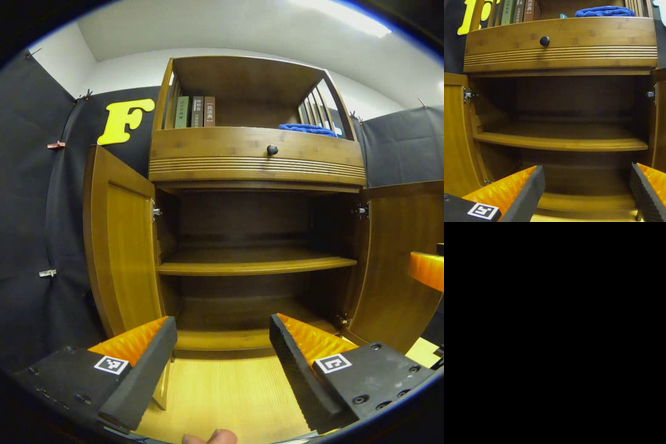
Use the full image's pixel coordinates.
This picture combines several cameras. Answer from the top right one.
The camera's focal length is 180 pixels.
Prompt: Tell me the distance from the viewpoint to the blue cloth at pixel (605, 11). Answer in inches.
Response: 10.5

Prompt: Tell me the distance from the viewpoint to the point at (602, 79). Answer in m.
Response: 0.472

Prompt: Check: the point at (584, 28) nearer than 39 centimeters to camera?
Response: yes

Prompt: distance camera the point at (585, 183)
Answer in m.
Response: 0.449

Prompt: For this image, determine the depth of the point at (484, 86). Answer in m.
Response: 0.351

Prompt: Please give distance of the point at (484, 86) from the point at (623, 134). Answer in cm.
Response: 30.7

